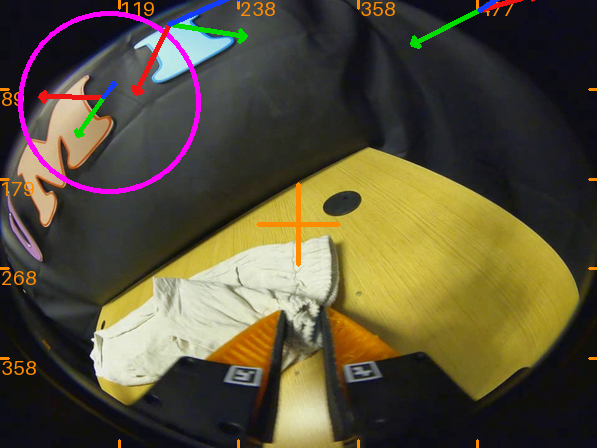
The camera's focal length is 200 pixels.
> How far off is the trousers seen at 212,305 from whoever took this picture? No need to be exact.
approx. 190 mm
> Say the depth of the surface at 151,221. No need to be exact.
approx. 341 mm
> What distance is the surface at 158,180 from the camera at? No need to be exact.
approx. 304 mm
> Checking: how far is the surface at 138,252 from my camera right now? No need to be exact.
approx. 368 mm
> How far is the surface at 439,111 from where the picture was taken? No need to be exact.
approx. 313 mm
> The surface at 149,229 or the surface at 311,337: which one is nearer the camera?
the surface at 311,337
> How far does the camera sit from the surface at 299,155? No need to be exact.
approx. 367 mm
